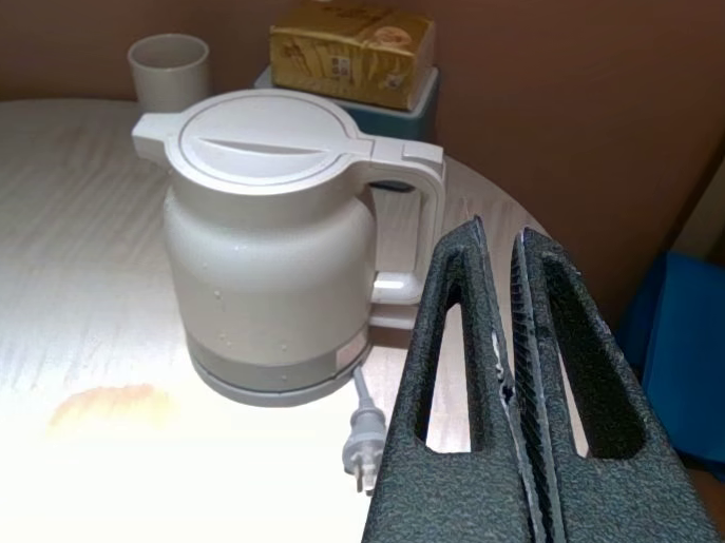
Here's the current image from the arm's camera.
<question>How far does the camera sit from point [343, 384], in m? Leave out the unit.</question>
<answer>0.522</answer>
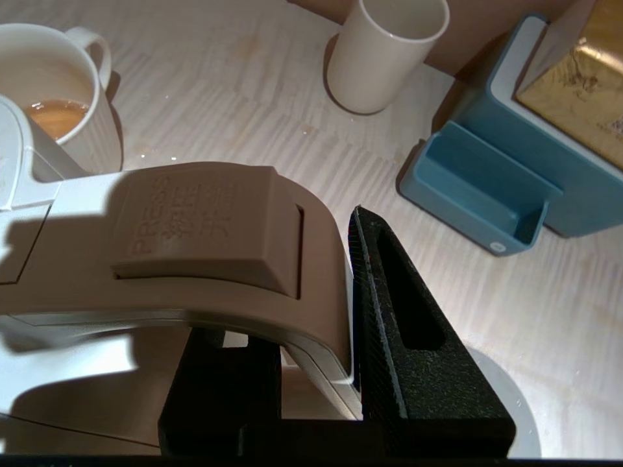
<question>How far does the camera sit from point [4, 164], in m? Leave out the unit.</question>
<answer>0.079</answer>
